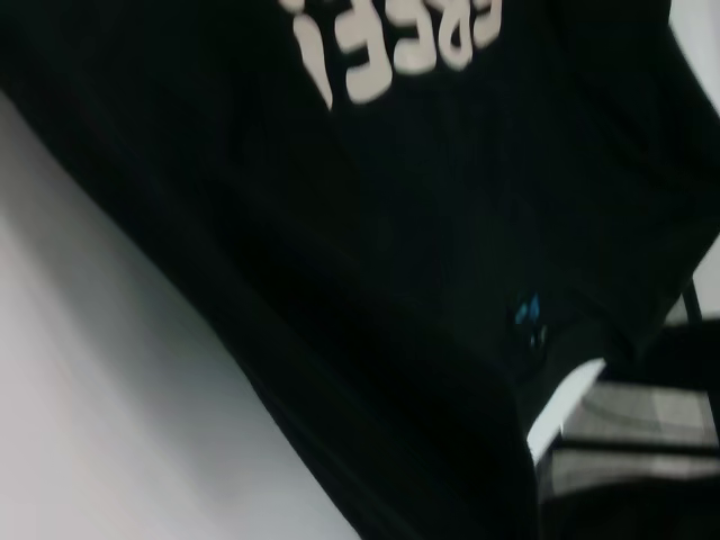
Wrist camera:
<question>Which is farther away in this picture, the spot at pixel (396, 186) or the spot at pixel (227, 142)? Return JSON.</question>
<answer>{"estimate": "spot at pixel (396, 186)"}</answer>
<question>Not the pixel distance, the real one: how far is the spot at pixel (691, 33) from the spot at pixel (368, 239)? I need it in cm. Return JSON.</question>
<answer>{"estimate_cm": 50.9}</answer>
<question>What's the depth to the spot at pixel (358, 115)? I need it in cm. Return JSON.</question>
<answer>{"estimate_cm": 26.6}</answer>
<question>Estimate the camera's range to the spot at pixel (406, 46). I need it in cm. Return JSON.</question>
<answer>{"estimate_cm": 29.1}</answer>
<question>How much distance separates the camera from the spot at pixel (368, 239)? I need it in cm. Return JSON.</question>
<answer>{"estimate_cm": 26.5}</answer>
